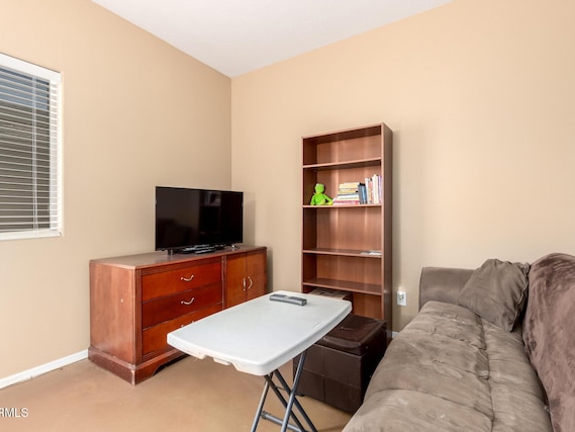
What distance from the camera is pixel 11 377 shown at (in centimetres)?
198

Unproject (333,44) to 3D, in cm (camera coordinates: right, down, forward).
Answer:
(47, -177, 310)

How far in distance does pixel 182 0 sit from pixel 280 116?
1425 millimetres

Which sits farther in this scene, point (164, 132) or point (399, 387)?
point (164, 132)

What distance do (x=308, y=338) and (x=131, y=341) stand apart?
1547 mm

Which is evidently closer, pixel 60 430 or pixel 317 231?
pixel 60 430

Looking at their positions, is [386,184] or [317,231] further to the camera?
[317,231]

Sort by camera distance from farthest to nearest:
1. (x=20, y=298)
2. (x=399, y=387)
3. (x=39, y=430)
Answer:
1. (x=20, y=298)
2. (x=39, y=430)
3. (x=399, y=387)

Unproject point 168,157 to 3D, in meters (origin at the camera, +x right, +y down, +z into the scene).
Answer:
(-1.21, -0.59, 3.01)

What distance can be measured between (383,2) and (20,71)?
2800mm

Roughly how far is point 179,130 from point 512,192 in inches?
121

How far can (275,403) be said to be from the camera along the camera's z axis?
185 centimetres

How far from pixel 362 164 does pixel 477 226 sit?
1.07m

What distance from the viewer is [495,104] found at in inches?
94.0

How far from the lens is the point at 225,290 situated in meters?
2.80

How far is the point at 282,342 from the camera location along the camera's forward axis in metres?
1.04

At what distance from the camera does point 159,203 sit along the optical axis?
97.8 inches

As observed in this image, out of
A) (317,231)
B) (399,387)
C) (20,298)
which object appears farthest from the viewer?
(317,231)

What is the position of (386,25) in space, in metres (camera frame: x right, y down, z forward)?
(0.92, -1.77, 2.83)

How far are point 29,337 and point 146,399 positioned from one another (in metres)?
0.99

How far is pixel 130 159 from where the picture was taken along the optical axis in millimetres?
2678

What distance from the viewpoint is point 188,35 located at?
114 inches

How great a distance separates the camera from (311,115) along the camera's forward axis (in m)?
3.24
